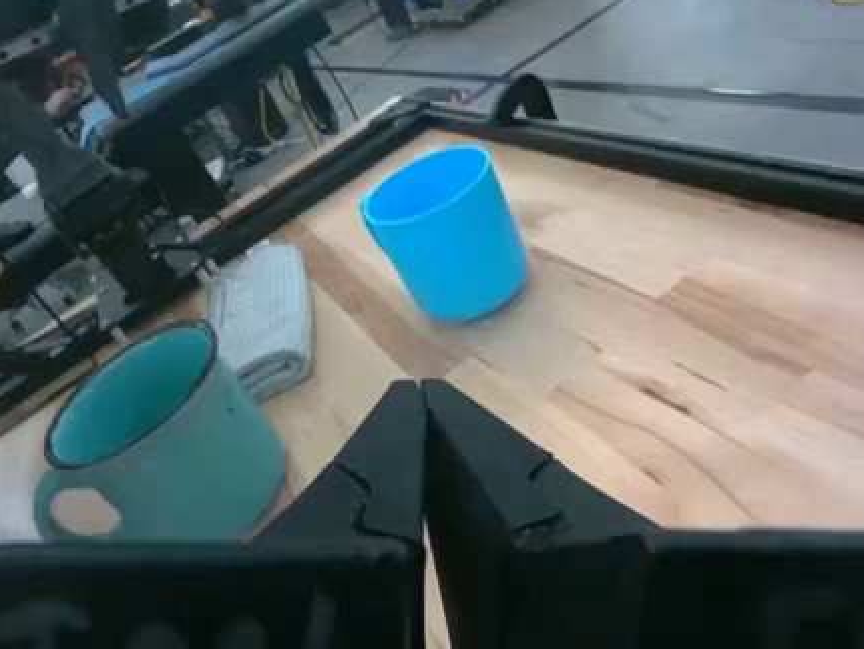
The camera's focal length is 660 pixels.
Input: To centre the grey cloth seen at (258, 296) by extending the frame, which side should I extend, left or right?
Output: Left.
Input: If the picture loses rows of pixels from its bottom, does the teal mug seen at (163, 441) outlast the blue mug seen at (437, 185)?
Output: No.
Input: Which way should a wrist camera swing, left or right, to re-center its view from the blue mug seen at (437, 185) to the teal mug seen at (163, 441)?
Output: Left.
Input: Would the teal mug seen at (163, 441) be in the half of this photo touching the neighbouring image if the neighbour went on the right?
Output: No.
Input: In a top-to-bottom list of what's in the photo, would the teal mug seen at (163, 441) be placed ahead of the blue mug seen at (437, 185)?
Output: No.
